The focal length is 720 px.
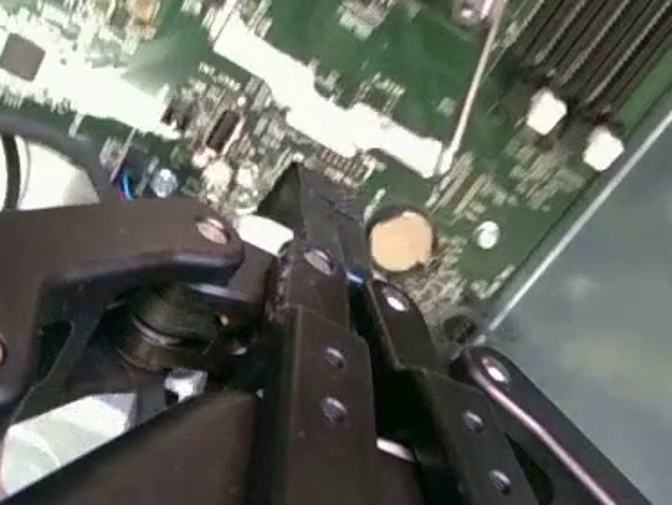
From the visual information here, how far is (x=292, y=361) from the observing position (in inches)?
3.56

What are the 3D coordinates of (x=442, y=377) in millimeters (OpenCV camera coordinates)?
(16, 19, 110)

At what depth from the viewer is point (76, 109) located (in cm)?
20.0

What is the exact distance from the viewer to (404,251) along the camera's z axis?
0.225 metres

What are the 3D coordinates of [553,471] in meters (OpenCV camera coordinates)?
(0.033, 0.033, 0.111)

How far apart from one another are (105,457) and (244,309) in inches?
1.75

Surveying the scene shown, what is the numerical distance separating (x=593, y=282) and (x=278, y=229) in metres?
0.130

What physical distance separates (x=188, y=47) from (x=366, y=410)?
0.139 m

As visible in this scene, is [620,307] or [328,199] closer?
[328,199]

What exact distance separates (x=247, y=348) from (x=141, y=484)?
4.6 centimetres

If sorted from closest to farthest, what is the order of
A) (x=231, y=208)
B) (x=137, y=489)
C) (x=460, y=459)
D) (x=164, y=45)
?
(x=137, y=489)
(x=460, y=459)
(x=164, y=45)
(x=231, y=208)

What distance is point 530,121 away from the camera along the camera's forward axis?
19.8 cm

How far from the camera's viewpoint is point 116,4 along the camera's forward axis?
18.9cm

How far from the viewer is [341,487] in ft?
0.242

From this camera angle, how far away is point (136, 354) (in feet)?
0.359

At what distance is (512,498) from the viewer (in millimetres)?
89

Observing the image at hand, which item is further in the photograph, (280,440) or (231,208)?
(231,208)

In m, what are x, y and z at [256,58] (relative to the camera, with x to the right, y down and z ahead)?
(-0.023, -0.055, 0.200)

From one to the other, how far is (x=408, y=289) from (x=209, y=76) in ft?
0.307

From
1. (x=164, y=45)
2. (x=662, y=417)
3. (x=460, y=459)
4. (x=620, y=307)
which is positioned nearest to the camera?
(x=460, y=459)

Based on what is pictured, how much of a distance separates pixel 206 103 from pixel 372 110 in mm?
48

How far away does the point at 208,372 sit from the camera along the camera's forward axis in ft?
0.377

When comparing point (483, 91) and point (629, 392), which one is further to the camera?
point (629, 392)
